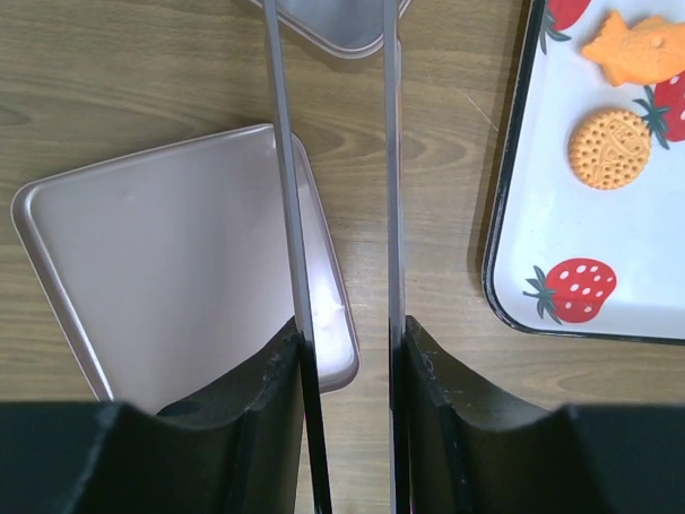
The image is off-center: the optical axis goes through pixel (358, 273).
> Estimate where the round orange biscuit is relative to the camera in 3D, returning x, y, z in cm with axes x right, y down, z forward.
[15.4, -7.5, 26.8]
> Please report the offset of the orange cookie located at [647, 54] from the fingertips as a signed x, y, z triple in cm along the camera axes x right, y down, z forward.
[16.6, -14.3, 10.0]
